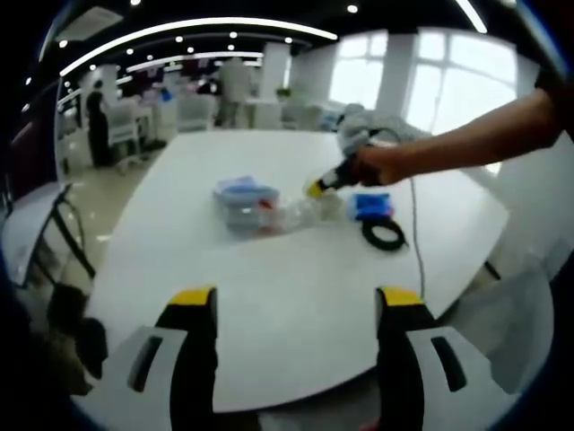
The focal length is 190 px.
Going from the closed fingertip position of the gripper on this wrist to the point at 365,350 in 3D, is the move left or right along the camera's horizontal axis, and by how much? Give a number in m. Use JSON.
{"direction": "right", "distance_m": 0.099}

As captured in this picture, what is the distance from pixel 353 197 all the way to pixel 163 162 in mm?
670

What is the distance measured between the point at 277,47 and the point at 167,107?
349.1 cm

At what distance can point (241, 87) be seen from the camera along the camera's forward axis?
2097 millimetres

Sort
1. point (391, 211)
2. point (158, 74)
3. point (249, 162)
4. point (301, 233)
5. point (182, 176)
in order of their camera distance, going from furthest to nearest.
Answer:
point (158, 74), point (249, 162), point (182, 176), point (391, 211), point (301, 233)

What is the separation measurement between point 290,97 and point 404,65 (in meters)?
2.166

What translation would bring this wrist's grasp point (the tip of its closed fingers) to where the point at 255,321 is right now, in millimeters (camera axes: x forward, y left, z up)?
(97, 50, -96)

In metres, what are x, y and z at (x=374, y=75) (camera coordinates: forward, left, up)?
(2.644, -1.479, 2.497)

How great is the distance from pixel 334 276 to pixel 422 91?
2.980 meters

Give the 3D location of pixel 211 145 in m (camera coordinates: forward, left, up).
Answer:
(0.766, 0.375, 0.298)

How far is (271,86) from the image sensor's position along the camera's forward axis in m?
4.671

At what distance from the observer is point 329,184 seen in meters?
0.416

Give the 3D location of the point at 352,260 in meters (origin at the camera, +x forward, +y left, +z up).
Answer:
(0.333, -0.106, -0.091)

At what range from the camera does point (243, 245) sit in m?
0.331

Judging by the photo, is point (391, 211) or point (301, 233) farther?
point (391, 211)

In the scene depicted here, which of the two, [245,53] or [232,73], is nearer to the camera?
[232,73]

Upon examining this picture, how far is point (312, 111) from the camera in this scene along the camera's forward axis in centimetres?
280.2

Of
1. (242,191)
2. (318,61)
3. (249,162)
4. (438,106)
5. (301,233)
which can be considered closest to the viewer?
(242,191)

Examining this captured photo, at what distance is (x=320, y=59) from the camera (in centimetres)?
393.3

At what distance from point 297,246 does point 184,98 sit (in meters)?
2.492

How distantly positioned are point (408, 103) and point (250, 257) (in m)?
3.061

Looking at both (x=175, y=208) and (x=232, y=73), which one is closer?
(x=175, y=208)

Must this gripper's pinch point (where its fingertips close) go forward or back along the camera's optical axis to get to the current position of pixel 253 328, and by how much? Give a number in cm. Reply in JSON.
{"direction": "forward", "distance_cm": 8.8}

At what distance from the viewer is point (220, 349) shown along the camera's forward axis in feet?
0.583

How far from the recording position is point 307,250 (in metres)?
0.343

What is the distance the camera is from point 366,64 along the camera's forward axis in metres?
2.719

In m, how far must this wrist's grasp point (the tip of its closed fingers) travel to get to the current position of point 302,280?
0.174
